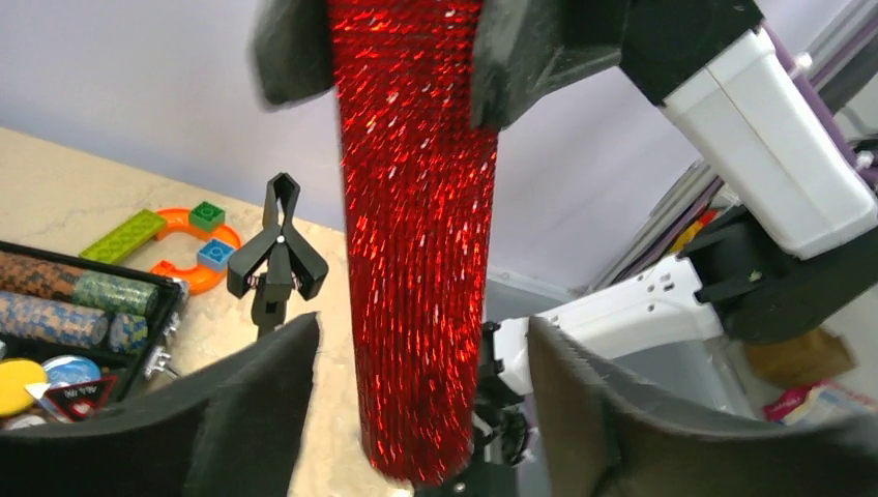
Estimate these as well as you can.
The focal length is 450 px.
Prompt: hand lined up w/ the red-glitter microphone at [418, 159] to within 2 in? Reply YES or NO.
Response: NO

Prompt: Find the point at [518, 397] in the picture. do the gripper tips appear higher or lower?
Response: higher

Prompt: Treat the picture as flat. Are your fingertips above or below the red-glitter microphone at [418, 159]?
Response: below

